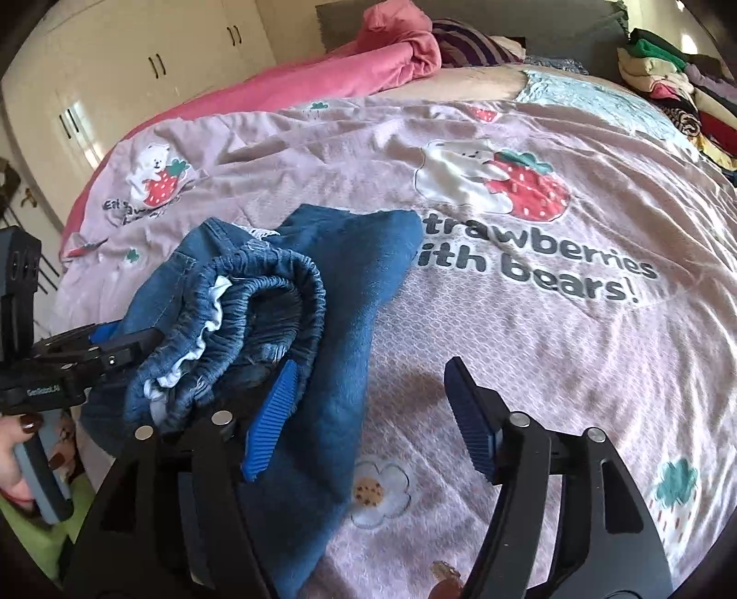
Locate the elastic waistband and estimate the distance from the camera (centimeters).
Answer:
[267, 295], 13.3 centimeters

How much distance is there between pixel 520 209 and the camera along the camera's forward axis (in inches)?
7.35

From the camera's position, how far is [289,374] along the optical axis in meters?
0.101

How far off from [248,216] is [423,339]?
0.218m

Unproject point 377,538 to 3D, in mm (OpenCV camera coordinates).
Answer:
(4, 97, 81)

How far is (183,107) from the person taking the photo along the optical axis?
0.555 meters

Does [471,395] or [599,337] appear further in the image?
[599,337]

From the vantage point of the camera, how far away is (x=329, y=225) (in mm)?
188

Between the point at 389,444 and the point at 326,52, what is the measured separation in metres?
2.570

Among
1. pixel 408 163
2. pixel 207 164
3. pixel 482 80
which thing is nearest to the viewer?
pixel 408 163

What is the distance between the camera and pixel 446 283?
159 millimetres

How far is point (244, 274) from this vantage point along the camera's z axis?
0.399 feet

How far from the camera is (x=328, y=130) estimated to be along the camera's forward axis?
34.7cm

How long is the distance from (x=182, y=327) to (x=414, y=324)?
0.113m

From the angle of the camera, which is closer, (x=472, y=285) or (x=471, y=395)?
(x=471, y=395)

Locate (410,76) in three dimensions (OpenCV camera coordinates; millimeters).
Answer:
(130, -663, 672)

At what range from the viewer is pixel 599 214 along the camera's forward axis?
0.172 meters

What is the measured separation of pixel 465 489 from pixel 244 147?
1.680 feet
